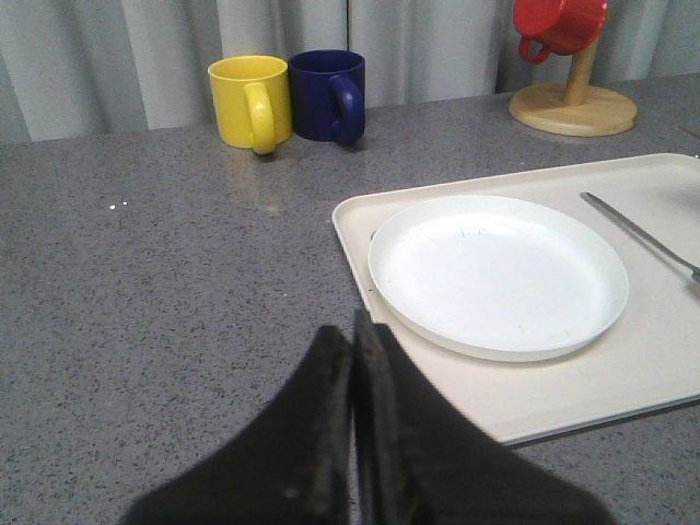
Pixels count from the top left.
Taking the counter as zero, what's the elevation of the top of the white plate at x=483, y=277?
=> approximately 1.7 cm
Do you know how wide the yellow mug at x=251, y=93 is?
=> approximately 8.3 cm
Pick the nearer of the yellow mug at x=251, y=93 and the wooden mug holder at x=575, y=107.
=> the yellow mug
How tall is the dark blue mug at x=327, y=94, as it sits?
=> approximately 8.0 cm
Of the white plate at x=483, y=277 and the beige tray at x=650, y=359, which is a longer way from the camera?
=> the white plate
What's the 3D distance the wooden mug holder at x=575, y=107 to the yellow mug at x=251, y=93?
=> approximately 38.9 cm
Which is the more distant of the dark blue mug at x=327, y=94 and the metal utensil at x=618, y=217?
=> the dark blue mug
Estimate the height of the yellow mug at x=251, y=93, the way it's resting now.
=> approximately 8.0 cm
